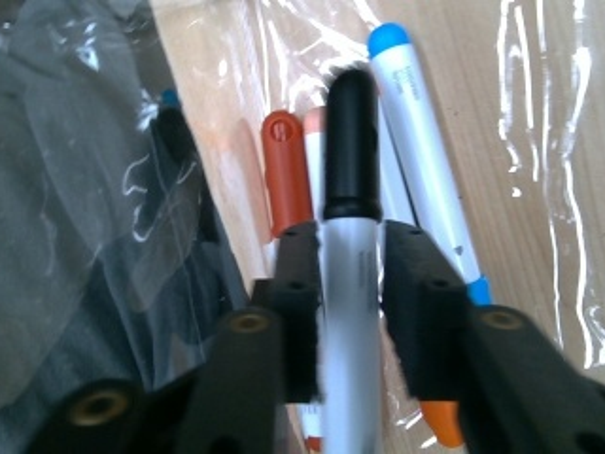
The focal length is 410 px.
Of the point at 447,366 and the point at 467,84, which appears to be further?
the point at 467,84

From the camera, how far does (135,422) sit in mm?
53

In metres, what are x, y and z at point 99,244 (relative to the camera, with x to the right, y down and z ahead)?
(-0.106, 0.009, 0.218)

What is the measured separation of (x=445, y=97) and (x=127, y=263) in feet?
0.565

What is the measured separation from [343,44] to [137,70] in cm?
15.1

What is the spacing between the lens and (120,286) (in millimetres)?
217

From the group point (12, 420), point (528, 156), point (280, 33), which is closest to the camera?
point (528, 156)

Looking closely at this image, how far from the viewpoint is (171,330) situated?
21.8cm

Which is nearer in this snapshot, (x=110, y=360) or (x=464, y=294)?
(x=464, y=294)

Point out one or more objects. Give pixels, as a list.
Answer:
- black-capped marker (348, 227)

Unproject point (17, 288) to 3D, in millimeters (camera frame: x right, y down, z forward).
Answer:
(-141, 30, 206)

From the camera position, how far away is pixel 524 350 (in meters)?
0.060

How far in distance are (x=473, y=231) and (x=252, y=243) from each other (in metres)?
0.088

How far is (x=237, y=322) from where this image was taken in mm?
70

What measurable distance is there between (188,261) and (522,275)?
155mm

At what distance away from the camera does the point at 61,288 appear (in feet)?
0.697

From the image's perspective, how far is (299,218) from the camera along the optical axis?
0.491 feet

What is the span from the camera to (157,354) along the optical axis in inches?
8.65
